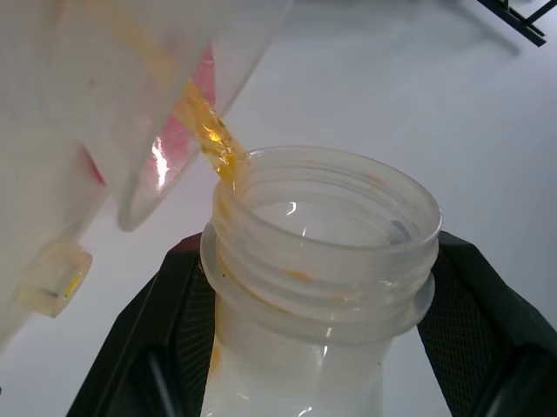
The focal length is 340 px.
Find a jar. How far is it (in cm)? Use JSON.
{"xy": [297, 334], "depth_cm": 6.7}
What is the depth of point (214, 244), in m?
0.07
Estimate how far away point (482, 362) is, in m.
0.06
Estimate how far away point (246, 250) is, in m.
0.07
